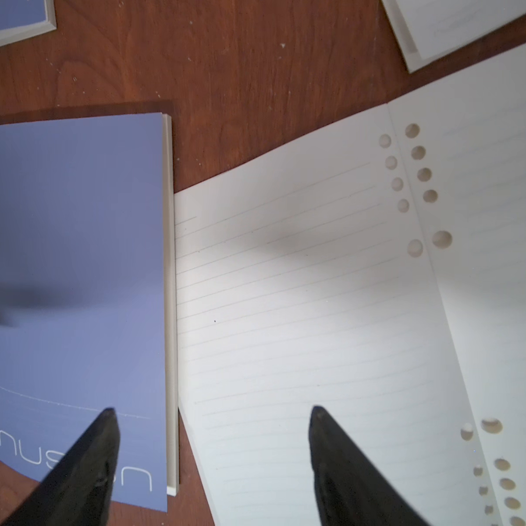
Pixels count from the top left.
Give me the side offset to the notebook at (65, 187), measured from the fingertips. Give it in centimetres. Just the number. Use signs: + is right.
-9.3
The page at (310, 311) is on the left or the right of the end effector?
right
How far above or below the gripper's pointing line does the notebook at (65, 187) sit in the in-hand camera, in centimetres? Just the number. Use signs: + is up.
4.6
How far forward until the jaws are level with the notebook at (65, 187), in centimetres? Just the number.
11.2
If the hand keeps moving straight where it points, how far until the fingertips are level with the page at (310, 311), in centimetres? Just the number.
6.5
